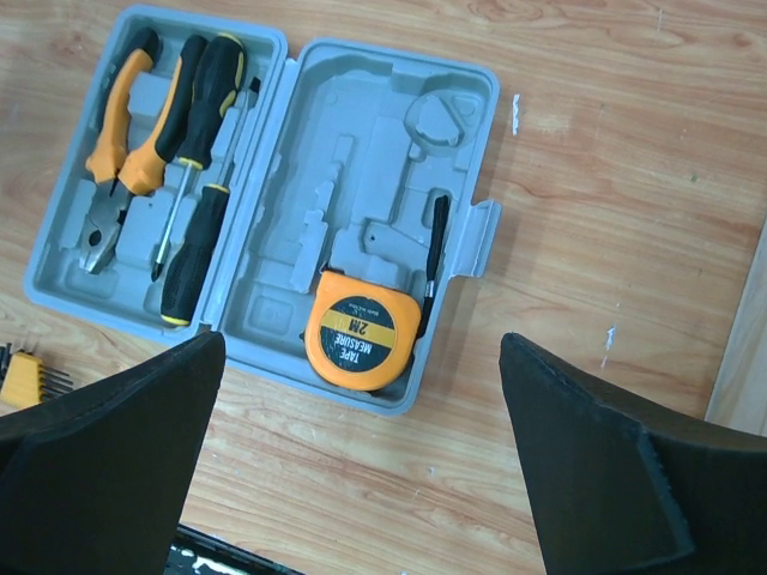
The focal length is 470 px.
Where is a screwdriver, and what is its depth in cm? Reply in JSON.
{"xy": [222, 65], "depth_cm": 28.0}
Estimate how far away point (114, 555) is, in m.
0.090
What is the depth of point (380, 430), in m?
0.267
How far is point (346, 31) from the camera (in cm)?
30.3
